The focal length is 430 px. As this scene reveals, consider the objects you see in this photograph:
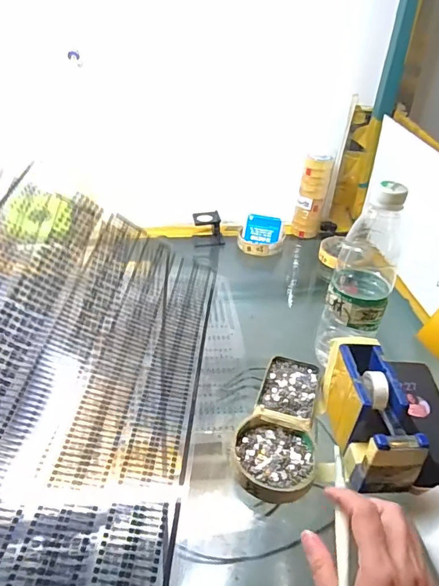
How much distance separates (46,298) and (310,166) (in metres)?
0.48

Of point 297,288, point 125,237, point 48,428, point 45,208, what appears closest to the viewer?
point 48,428

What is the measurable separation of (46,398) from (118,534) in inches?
5.85

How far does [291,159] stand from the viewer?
86.2 centimetres

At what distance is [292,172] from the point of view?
0.87 metres

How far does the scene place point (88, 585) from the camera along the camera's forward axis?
320mm

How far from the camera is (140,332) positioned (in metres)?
0.53

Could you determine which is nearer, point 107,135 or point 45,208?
point 45,208

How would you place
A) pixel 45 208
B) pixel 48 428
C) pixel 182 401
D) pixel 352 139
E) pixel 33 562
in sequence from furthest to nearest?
pixel 352 139 → pixel 45 208 → pixel 182 401 → pixel 48 428 → pixel 33 562

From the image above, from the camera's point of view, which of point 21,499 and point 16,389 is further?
point 16,389

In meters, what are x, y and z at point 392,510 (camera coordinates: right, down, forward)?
(0.133, 0.168, 0.331)

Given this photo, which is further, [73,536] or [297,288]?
[297,288]

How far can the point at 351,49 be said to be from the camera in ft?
2.50

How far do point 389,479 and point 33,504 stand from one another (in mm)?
302

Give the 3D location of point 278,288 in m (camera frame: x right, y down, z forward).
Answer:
(0.123, -0.009, 0.893)

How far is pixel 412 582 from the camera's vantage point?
0.29 meters

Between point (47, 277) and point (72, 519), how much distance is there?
10.15 inches

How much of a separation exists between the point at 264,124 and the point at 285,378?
56.2 centimetres

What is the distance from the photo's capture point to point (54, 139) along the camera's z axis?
794 mm

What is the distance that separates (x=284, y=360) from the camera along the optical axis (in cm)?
51.7

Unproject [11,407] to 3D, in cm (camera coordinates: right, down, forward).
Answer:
(-19.8, 10.9, 40.8)

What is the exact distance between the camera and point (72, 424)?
0.42 m

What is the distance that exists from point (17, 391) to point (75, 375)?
0.06 metres
